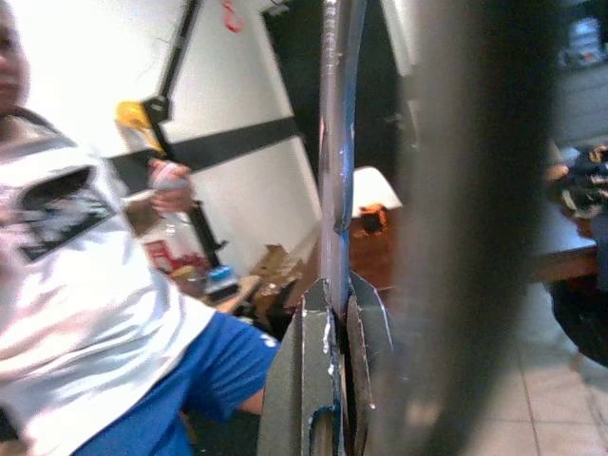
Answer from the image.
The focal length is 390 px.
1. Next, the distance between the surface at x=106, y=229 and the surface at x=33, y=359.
238 mm.
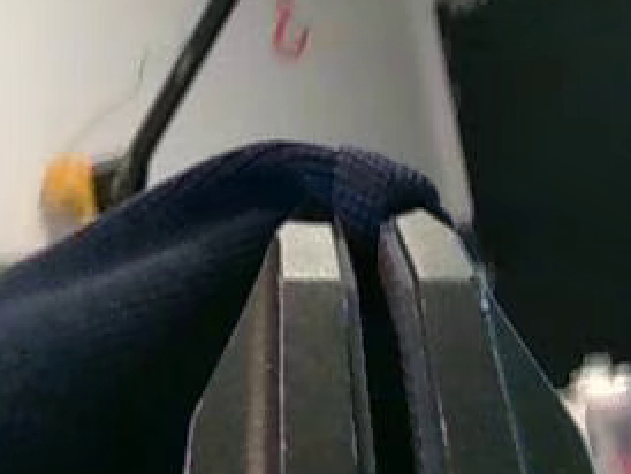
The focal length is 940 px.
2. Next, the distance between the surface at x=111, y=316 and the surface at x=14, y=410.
14 mm.
